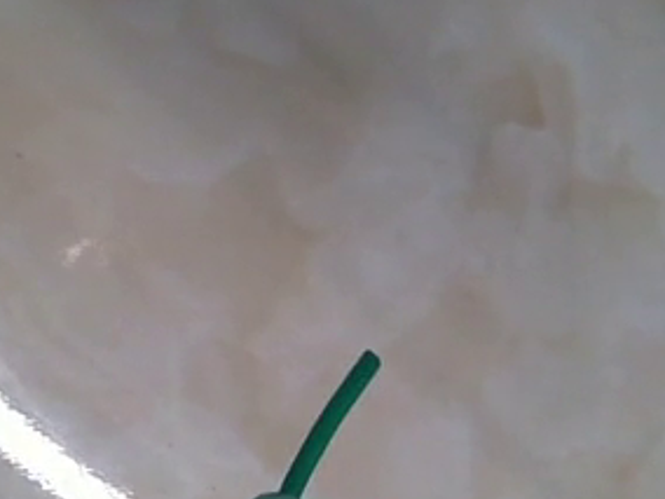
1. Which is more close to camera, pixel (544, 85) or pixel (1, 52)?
pixel (1, 52)
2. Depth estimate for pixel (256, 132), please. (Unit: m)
0.160
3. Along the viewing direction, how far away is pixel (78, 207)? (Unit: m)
0.157
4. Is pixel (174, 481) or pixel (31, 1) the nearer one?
pixel (31, 1)
